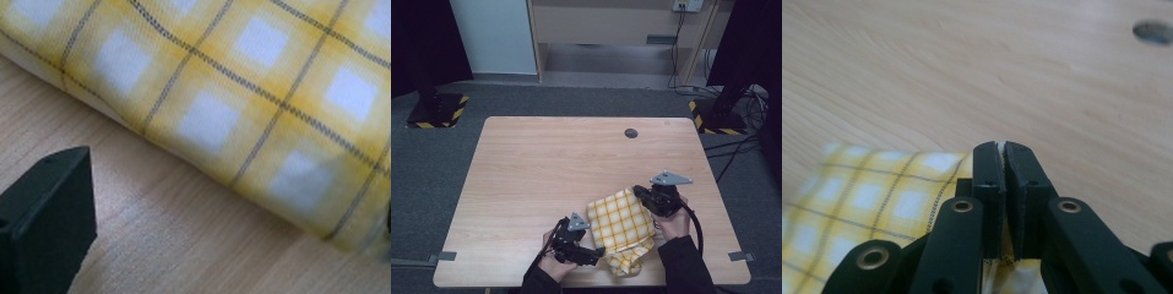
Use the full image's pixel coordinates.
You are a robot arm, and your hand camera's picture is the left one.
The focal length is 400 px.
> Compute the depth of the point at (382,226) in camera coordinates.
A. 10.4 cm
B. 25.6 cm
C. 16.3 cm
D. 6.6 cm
A
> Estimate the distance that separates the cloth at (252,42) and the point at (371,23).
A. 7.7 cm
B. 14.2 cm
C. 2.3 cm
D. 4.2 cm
D
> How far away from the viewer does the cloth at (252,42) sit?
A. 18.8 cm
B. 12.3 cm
B
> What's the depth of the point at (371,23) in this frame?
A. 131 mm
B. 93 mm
A
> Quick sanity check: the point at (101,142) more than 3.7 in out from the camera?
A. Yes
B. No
A
